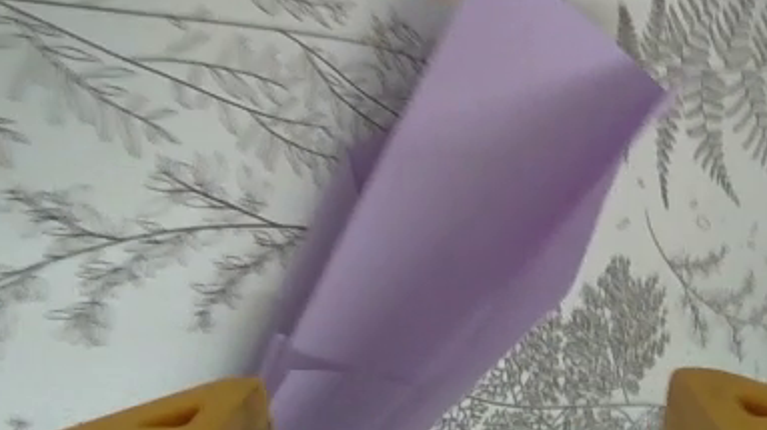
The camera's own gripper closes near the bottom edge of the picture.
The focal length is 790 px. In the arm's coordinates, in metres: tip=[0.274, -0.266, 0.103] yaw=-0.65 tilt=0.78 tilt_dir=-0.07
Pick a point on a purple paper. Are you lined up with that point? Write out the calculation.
Purple paper: pixel (455, 219)
Spot straight below the gripper: (188, 273)
Offset right in the picture ≈ 0.069 m
Offset up in the picture ≈ 0.003 m
Picture right, in the arm's axes = (cos(yaw), sin(yaw)) = (cos(-0.65), sin(-0.65)) = (0.796, -0.605)
Picture up, in the arm's axes = (-sin(yaw), cos(yaw)) = (0.605, 0.796)
Move = offset right * picture right + offset up * picture up = 0.069 * (0.796, -0.605) + 0.003 * (0.605, 0.796) = (0.057, -0.039) m
Target = tip + move = (0.274, -0.266) + (0.057, -0.039) = (0.331, -0.305) m
Distance to move = sqrt(0.057^2 + (-0.039)^2) = 0.069 m
Lined up (within 0.02 m)? 0.069 >= 0.02, so no
